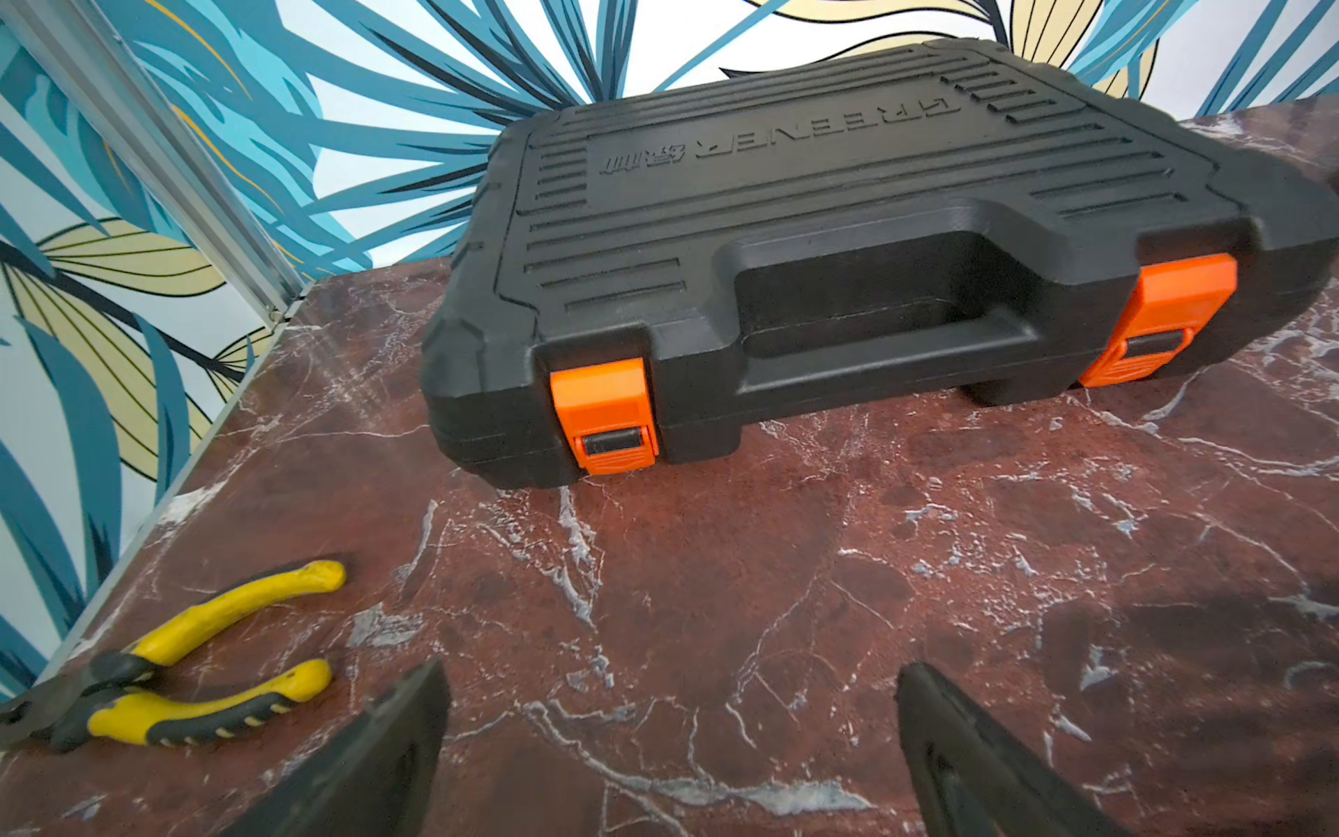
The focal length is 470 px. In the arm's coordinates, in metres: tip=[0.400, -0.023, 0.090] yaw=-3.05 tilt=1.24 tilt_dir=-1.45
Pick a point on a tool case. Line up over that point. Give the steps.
Tool case: pixel (913, 219)
Spot straight below the gripper: (691, 766)
Offset right in the image ~ 0.105 m
Offset up in the image ~ 0.164 m
Image right, in the arm's axes = (cos(yaw), sin(yaw)) = (cos(-3.05), sin(-3.05)) = (-0.996, -0.091)
Image up, in the arm's axes = (-sin(yaw), cos(yaw)) = (0.091, -0.996)
Move = offset right * image right + offset up * image up = 0.105 * (-0.996, -0.091) + 0.164 * (0.091, -0.996) = (-0.090, -0.173) m
New position = tip + move = (0.400, -0.023) + (-0.090, -0.173) = (0.310, -0.196) m
Distance to move = sqrt((-0.090)**2 + (-0.173)**2) = 0.195 m
Lined up already (within 0.02 m)? 0.195 >= 0.02, so no
